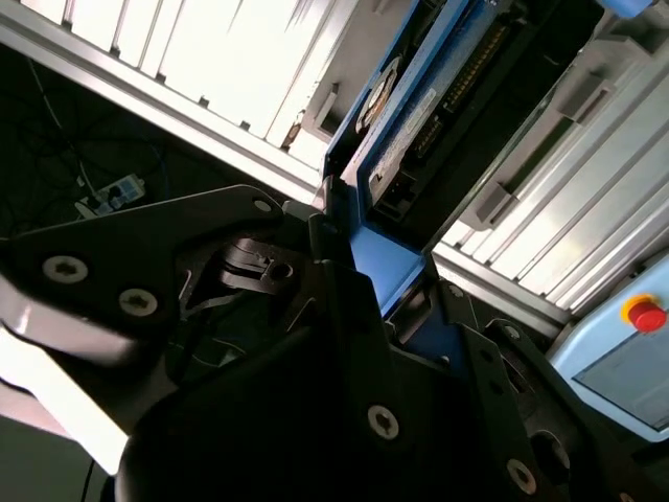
3D dist the disk @ [412, 115] to the surface at [665, 113]: 34.9 centimeters.
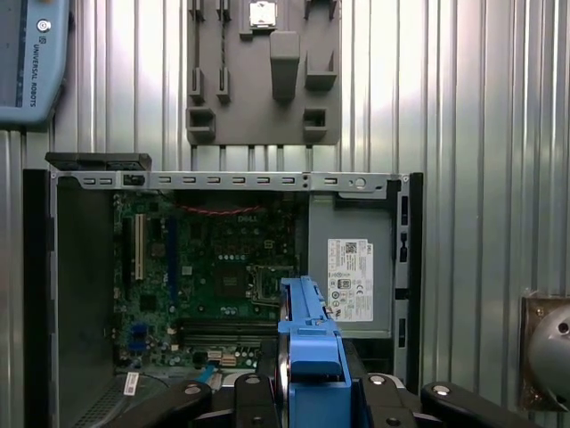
3D dist the teach pendant @ [27, 62] to the motherboard @ [215, 277]: 36.4 centimeters.
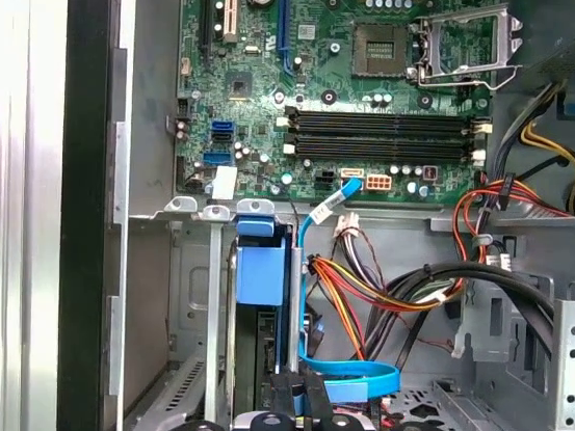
3D dist the surface at [154, 189] to the disk @ [255, 338]: 14.8 centimeters.
